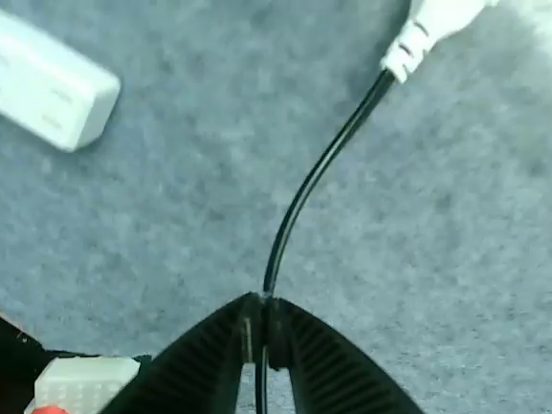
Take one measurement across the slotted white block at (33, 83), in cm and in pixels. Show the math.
True size ~ 3.1 cm
Endpoints: (12, 120), (59, 41)
Apparent size = sqrt((59 - 12)**2 + (120 - 41)**2) = 92 px
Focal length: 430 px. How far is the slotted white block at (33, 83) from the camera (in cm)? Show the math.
Depth = focal length * true size / apparent size = 430 * 3.1 / 92 = 14.5 cm
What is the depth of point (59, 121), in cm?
14.5
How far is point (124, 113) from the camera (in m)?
0.162
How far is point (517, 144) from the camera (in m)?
0.155
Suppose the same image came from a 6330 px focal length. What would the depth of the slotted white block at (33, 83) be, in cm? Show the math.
Depth = focal length * true size / apparent size = 6330 * 3.1 / 92 = 213.3 cm
